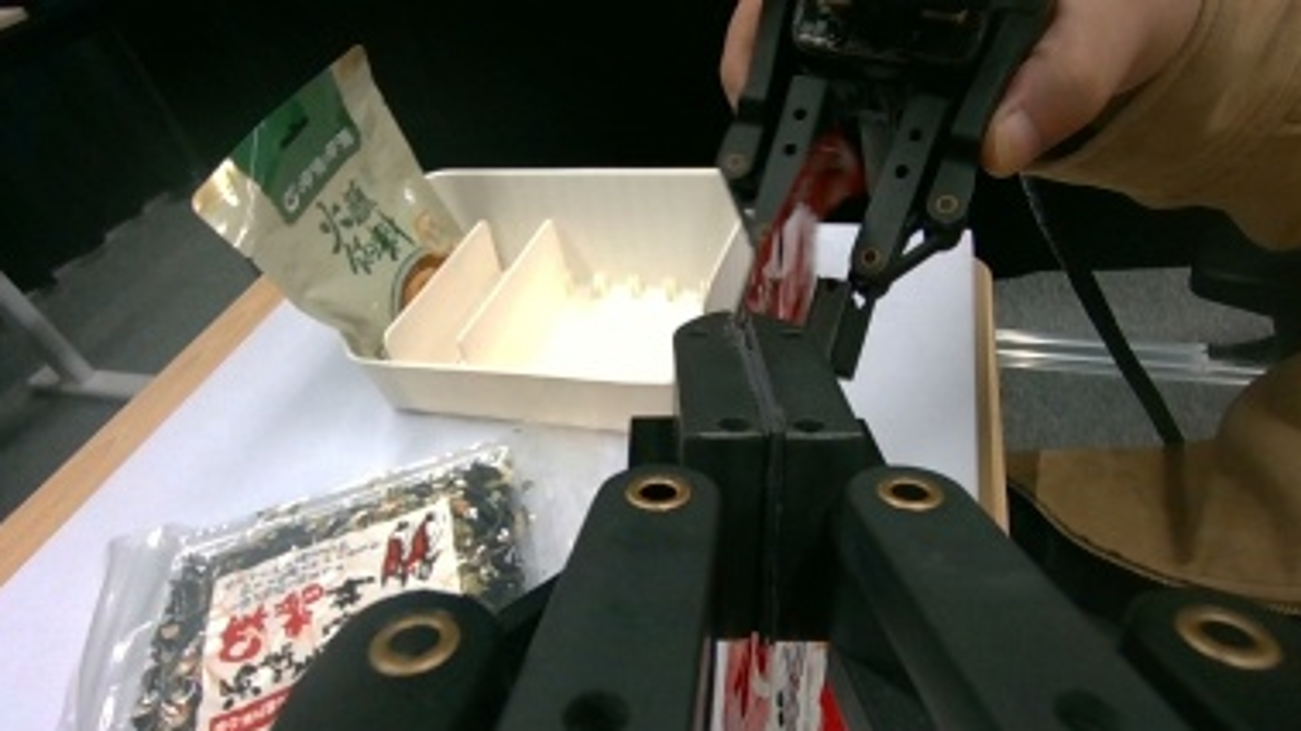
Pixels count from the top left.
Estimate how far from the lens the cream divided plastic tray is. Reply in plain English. The cream divided plastic tray lies at roughly 49.4 centimeters from the camera.
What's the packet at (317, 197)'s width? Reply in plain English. The breadth of the packet at (317, 197) is about 12.5 centimeters.
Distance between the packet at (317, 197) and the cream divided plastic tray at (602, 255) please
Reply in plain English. The direct distance between the packet at (317, 197) and the cream divided plastic tray at (602, 255) works out to 17.2 centimeters.
